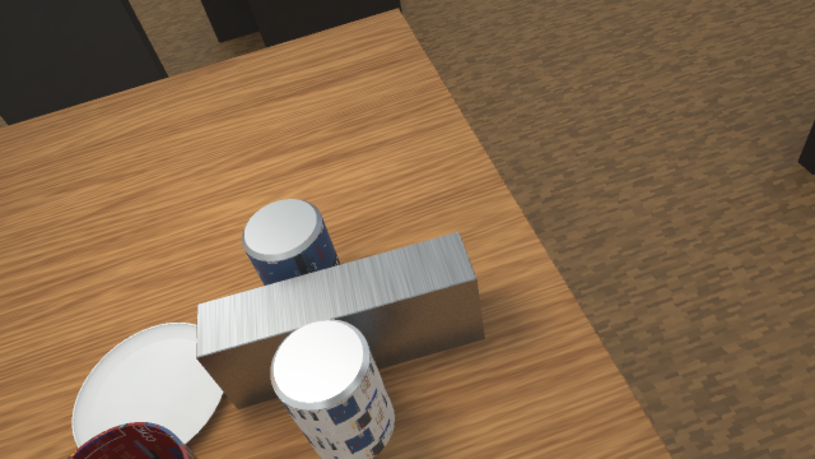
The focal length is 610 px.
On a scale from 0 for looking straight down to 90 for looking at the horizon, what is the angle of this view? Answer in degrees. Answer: 43°
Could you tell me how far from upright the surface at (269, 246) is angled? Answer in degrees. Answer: 90°
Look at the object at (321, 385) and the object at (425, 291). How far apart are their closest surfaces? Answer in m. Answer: 0.008 m
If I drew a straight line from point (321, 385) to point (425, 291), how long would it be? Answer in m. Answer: 0.114 m
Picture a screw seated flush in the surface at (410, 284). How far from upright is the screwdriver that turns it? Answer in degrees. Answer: 0°
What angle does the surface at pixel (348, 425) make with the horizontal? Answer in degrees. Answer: 90°
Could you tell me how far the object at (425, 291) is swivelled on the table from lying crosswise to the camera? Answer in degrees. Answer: 13°
